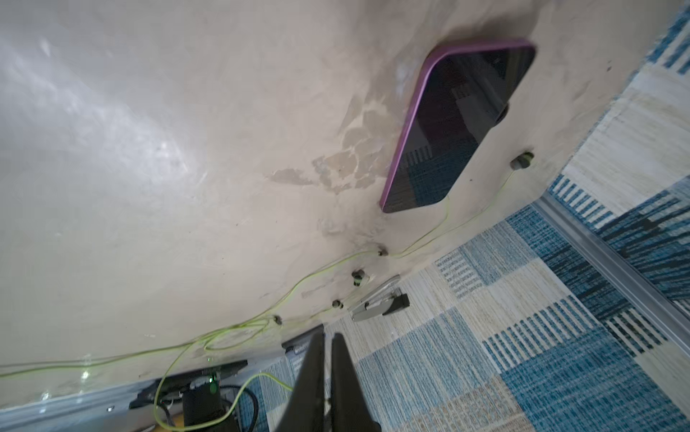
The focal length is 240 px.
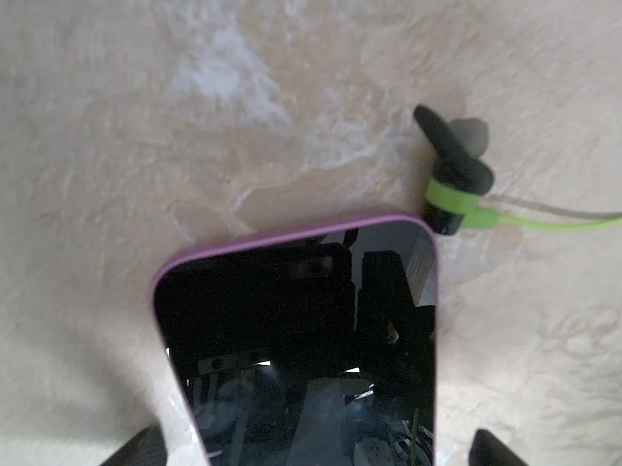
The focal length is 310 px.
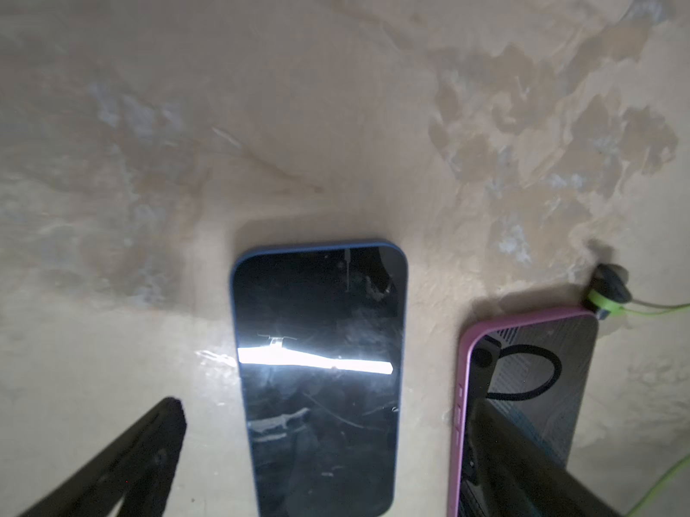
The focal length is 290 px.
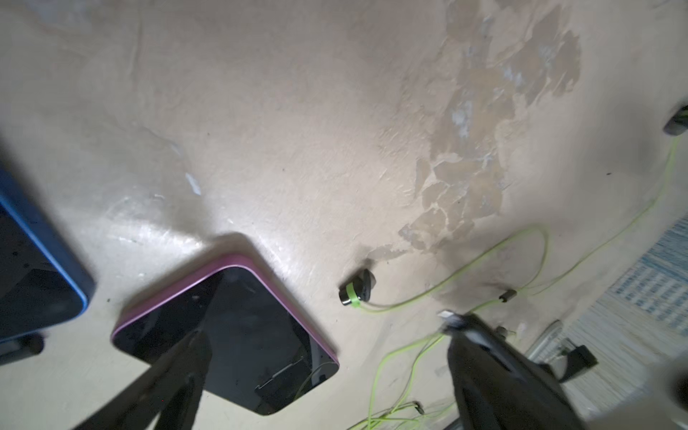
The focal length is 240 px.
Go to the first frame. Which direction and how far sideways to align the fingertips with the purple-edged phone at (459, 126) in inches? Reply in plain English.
Approximately 3.7 in to the right.
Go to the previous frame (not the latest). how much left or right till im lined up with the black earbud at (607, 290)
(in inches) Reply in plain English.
Just about 5.3 in to the right.
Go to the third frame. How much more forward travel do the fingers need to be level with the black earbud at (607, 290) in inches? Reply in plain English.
Around 2.2 in forward.
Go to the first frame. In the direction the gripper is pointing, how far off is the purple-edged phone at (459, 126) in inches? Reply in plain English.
Something like 5.0 in.
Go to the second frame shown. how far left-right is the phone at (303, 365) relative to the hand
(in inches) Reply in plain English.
0.2 in to the left.
